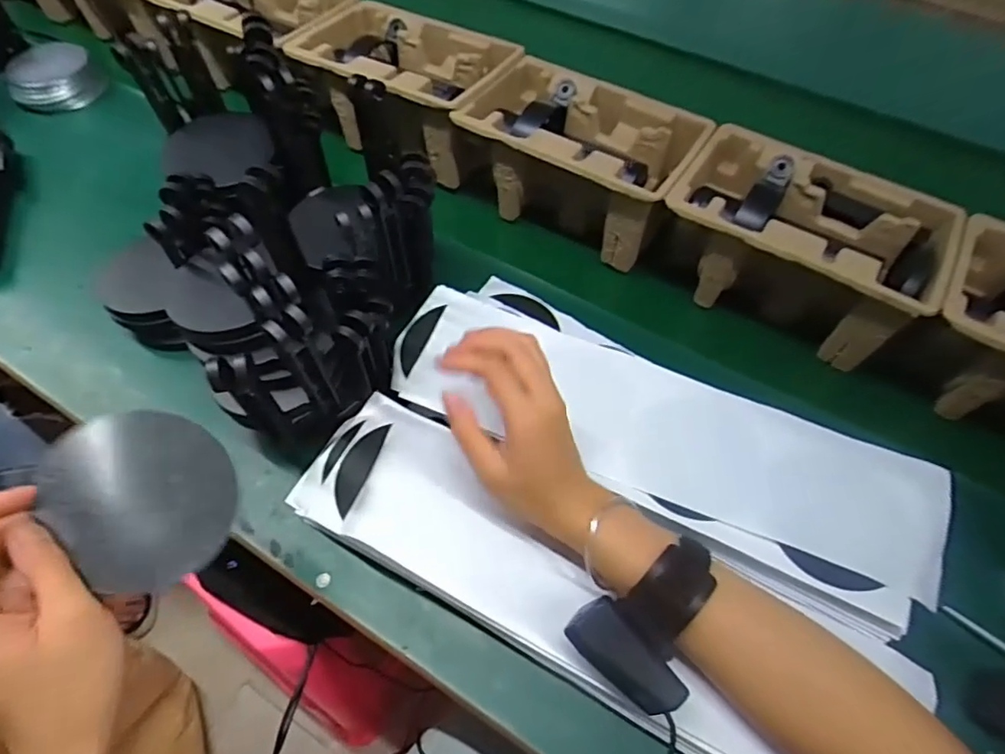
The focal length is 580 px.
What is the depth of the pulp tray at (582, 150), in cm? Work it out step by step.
Endpoints: (450, 114), (660, 209)
Actual span ≈ 24.2 cm
Span in the image = √((660 − 450)² + (209 − 114)²) = 230 px
Depth = focal length × actual span / span in the image = 580 × 24.2 / 230 = 61.0 cm
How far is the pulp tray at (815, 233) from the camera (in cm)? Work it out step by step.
Endpoints: (665, 201), (941, 301)
Actual span ≈ 27.5 cm
Span in the image = √((941 − 665)² + (301 − 201)²) = 294 px
Depth = focal length × actual span / span in the image = 580 × 27.5 / 294 = 54.3 cm
